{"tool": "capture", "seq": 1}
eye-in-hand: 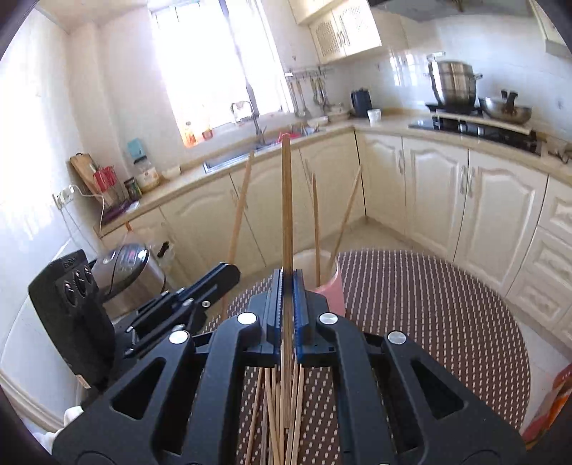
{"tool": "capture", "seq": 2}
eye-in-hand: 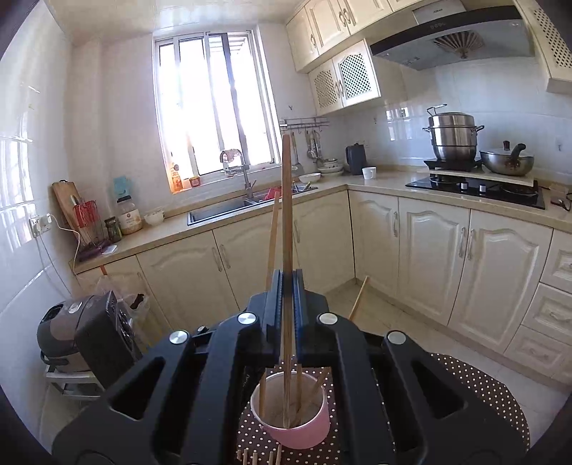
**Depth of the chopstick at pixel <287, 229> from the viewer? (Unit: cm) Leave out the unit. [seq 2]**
12.7

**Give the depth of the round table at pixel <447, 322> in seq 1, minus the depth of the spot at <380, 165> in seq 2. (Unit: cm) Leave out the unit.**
-152.8

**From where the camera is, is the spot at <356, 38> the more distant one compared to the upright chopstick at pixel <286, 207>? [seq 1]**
Yes

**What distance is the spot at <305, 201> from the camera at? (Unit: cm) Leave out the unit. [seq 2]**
125.5

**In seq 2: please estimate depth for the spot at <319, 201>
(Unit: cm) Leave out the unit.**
129.7

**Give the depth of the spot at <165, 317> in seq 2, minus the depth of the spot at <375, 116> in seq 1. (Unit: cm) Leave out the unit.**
-31.9

